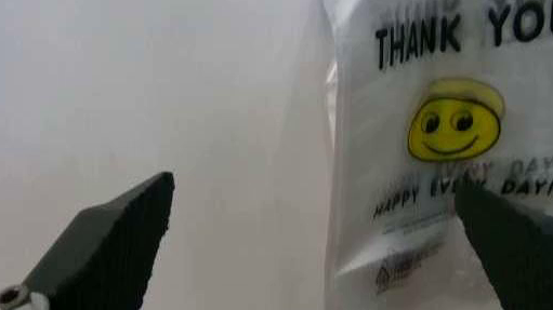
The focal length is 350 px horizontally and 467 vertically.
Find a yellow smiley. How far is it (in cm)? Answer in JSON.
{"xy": [457, 125], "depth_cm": 41.6}
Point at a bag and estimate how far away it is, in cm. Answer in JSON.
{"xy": [453, 25], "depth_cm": 39.2}
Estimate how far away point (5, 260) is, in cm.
43.6
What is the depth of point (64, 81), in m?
0.395
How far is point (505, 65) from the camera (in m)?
0.389
